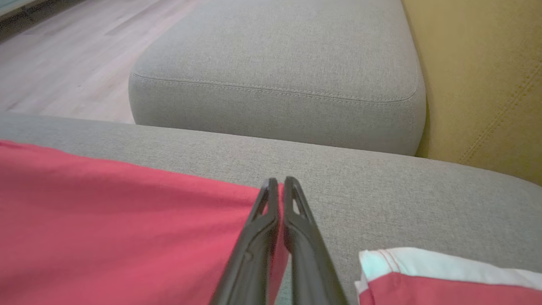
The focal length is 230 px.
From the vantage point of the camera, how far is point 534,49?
0.216 meters

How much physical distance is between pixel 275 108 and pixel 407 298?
319mm

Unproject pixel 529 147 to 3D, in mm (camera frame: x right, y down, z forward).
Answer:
(306, -7, 257)

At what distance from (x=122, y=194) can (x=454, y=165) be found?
31.5 centimetres

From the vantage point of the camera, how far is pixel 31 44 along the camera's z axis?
1.491 m

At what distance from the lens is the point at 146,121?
1.530 feet

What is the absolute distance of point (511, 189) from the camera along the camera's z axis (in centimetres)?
21.1

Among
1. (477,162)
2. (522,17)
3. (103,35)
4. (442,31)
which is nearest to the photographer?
(522,17)

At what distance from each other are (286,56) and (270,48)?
3.7 cm

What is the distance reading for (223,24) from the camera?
48.6cm

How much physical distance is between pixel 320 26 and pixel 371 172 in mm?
345

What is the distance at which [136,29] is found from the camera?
1.493 m

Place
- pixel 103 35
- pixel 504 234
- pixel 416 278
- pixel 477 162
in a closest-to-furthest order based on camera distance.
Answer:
1. pixel 416 278
2. pixel 504 234
3. pixel 477 162
4. pixel 103 35

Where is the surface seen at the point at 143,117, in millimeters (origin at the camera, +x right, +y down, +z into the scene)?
(-248, -67, 467)

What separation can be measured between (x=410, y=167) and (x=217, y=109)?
0.305 m

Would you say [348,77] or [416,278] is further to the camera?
[348,77]

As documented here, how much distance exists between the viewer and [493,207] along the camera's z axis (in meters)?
0.193

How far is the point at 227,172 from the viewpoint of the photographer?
219mm

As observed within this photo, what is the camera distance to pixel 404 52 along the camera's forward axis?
41.6 cm

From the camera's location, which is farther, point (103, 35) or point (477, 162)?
point (103, 35)

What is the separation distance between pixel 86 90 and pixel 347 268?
129.4cm

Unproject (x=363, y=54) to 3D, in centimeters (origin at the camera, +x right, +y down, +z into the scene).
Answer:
(15.6, -16.6, 39.9)

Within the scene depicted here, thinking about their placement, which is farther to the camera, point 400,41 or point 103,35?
point 103,35
